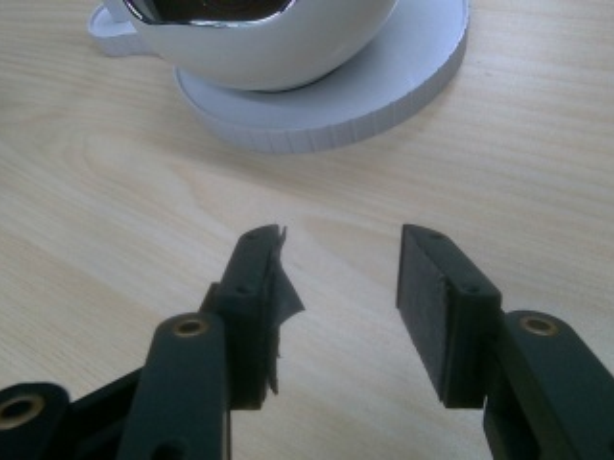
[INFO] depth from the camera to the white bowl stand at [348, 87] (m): 0.20
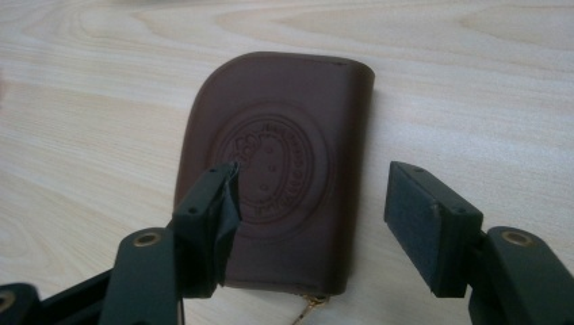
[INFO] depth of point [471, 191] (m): 0.12
